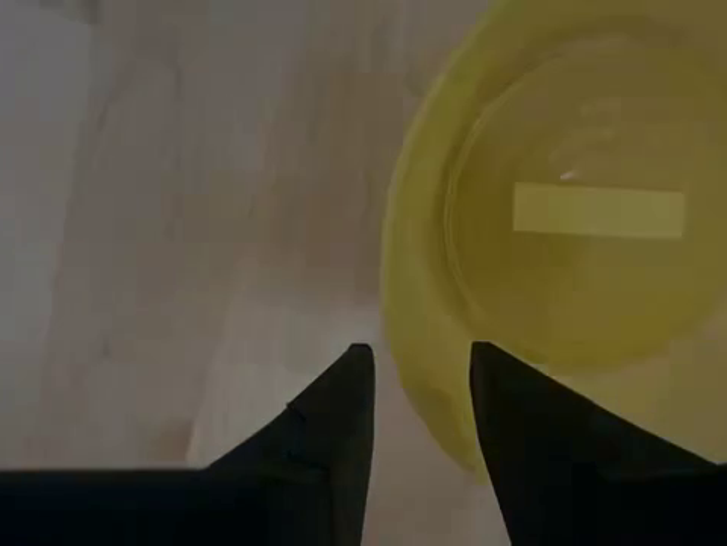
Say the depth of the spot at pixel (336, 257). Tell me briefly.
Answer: 0.133 m, roughly.
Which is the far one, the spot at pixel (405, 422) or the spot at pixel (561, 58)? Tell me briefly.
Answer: The spot at pixel (405, 422), I'd say.
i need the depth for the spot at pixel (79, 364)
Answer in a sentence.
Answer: It's roughly 0.140 m from the lens.
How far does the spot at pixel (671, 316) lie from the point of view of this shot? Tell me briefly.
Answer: Looks like 0.133 m.
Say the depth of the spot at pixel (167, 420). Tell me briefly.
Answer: 0.147 m from the camera.
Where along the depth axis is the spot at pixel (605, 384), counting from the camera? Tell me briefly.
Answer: Looks like 0.138 m.
